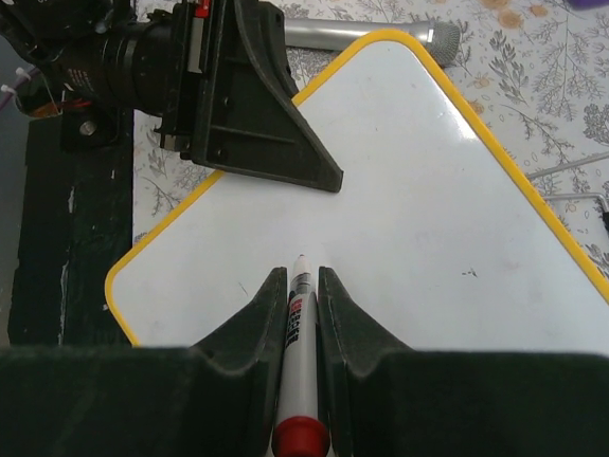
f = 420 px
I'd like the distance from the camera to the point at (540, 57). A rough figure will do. 47 centimeters.
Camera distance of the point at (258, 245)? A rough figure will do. 26 centimeters or so.
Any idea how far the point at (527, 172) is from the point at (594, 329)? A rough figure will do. Looks like 25 centimeters.
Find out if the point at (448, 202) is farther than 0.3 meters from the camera No.
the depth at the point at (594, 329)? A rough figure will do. 21 centimeters.
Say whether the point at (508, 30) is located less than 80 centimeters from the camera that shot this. Yes.
